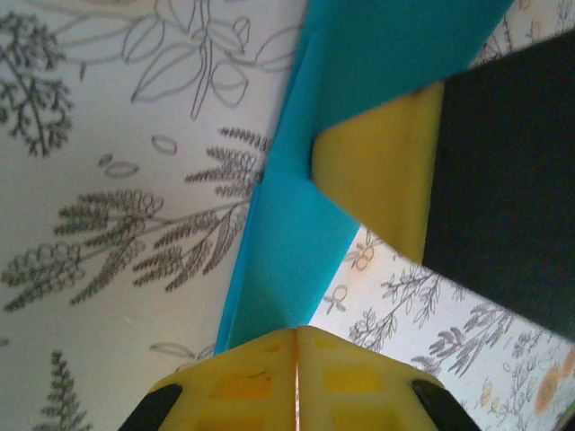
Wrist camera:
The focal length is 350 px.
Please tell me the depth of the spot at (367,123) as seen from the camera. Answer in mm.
75 millimetres
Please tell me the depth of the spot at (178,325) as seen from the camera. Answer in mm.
85 millimetres
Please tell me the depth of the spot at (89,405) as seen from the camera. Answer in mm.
77 millimetres
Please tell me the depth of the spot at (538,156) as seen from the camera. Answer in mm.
57 millimetres
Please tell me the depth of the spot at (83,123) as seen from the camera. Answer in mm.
66 millimetres
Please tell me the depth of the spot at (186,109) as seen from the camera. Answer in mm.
76 millimetres
